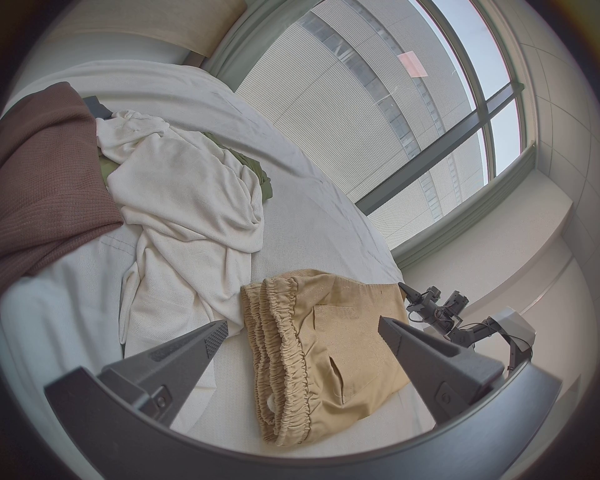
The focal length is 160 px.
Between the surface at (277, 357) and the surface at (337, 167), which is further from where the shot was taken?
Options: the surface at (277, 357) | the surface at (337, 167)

the surface at (337, 167)

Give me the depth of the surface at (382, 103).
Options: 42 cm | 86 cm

86 cm

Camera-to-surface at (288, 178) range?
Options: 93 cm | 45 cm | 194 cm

45 cm

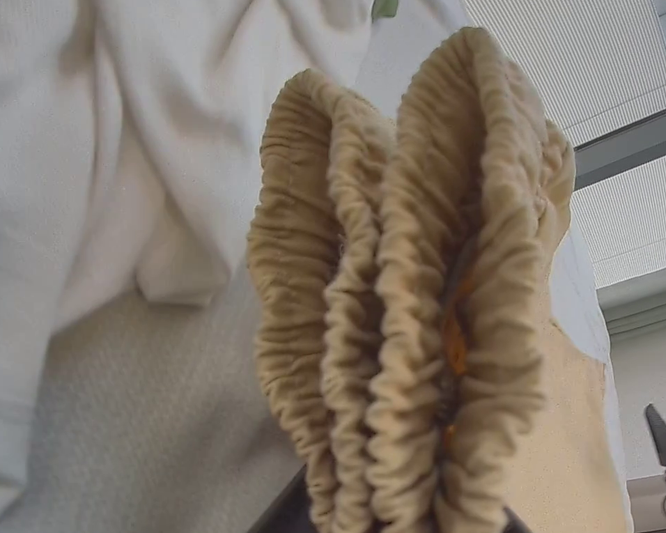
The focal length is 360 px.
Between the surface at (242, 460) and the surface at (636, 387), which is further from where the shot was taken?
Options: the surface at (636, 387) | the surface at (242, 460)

the surface at (636, 387)

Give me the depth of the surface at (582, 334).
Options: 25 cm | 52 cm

52 cm

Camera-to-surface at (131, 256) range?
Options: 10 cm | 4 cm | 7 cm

7 cm

